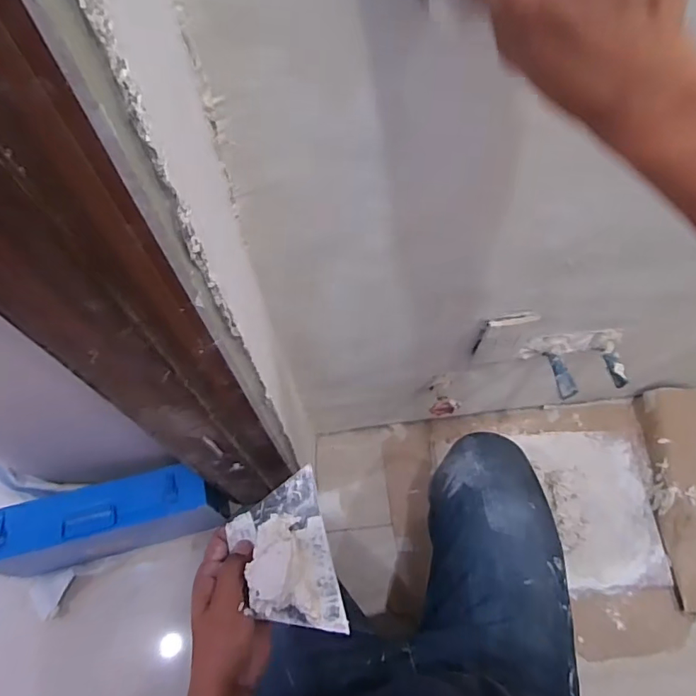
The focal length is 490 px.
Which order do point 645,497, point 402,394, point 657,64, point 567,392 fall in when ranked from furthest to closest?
1. point 645,497
2. point 402,394
3. point 567,392
4. point 657,64

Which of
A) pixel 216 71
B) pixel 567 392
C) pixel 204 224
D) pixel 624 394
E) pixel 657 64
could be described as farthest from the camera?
pixel 624 394

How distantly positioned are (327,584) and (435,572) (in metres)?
0.313

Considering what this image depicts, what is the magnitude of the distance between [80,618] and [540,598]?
0.811m

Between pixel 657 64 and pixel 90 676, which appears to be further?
pixel 90 676

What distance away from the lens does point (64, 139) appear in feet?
0.677

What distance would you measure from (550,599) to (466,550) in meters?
0.113

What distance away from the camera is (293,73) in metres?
0.329

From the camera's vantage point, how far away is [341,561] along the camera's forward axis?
0.942 metres

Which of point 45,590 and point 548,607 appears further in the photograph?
point 45,590

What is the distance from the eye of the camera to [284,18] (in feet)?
0.974

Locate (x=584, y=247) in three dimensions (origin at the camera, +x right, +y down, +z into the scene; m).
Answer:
(0.270, -0.114, 0.554)

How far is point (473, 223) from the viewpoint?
1.611 feet

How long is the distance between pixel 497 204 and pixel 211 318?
0.967ft

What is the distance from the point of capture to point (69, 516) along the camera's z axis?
784 millimetres

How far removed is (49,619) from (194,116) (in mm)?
961

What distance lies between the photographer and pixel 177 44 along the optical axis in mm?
293

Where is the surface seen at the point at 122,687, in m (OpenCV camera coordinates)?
(-0.409, 0.617, 0.881)

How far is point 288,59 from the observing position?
32.0cm

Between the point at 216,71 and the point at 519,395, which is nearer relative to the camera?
the point at 216,71

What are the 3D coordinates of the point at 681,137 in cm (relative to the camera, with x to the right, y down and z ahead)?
(17.2, -10.8, 25.0)

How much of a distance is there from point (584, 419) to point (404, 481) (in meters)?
0.409

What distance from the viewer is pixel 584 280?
0.622 m
